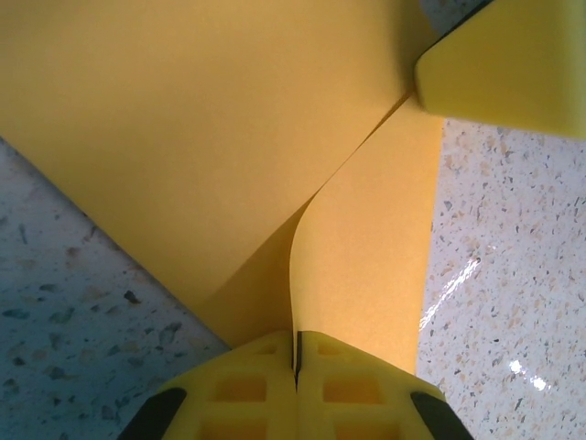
The table located at (455, 275) — depth?

about 4.7 in

Between the spot at pixel (548, 235) and the spot at pixel (56, 126), what's closest to the camera?

the spot at pixel (56, 126)

Does the camera see the spot at pixel (514, 294) from a shorter distance than the spot at pixel (339, 171)? (yes/no)

no

Where along the depth axis is the spot at pixel (523, 33), counting from the camera?

about 2.7 in

does the camera sit more than 9.1 in from the spot at pixel (524, 133)
(yes/no)

no

